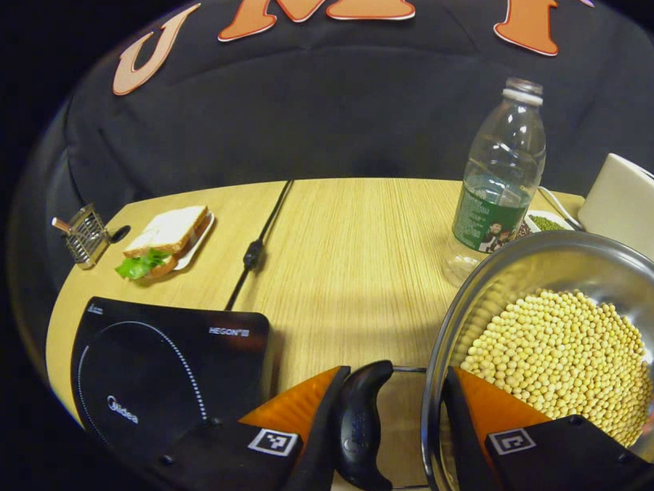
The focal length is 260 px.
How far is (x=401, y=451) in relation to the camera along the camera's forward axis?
11.7 centimetres

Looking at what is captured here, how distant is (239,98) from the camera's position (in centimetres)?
38.2

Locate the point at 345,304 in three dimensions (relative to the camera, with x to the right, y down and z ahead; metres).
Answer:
(0.015, 0.058, 0.217)

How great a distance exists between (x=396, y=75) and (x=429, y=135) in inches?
5.46

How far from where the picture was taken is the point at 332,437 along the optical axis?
0.247ft

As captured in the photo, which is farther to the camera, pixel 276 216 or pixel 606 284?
pixel 276 216

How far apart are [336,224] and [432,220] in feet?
0.40

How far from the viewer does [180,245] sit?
0.30m

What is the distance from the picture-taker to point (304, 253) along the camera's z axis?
0.910 ft

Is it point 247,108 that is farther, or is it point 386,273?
point 247,108

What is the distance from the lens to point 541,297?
0.508 ft

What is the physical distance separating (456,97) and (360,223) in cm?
29.8

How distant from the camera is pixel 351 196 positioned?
36.6cm

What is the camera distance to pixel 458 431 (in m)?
0.06

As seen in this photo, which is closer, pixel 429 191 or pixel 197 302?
pixel 197 302

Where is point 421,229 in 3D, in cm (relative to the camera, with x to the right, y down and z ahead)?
(11.0, -2.2, 28.6)

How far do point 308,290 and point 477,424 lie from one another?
7.47 inches

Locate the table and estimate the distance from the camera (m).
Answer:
(350, 256), 0.263 m
